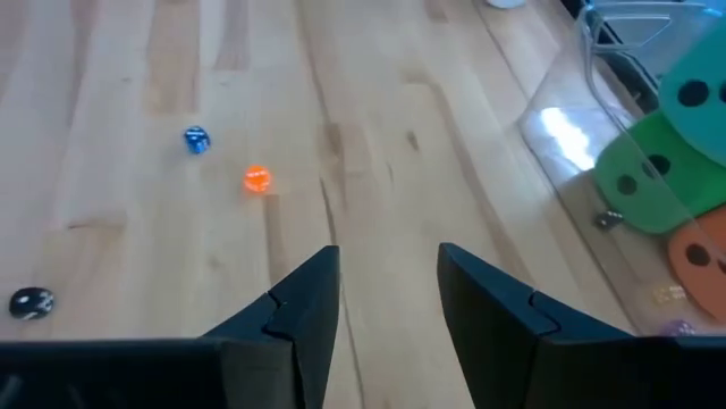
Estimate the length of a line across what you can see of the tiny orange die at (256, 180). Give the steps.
True size ≈ 2.0 cm
Endpoints: (251, 191), (264, 166)
Size in pixels = √((264 - 251)² + (191 - 166)²) = 28 px
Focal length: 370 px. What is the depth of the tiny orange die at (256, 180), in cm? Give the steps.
Depth = focal length × true size / size in pixels = 370 × 2.0 / 28 = 26.4 cm
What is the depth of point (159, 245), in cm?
23.5
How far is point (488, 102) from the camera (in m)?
0.360
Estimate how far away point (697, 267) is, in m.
0.274
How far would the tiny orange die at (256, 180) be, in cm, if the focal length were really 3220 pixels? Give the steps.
Depth = focal length × true size / size in pixels = 3220 × 2.0 / 28 = 230.0 cm
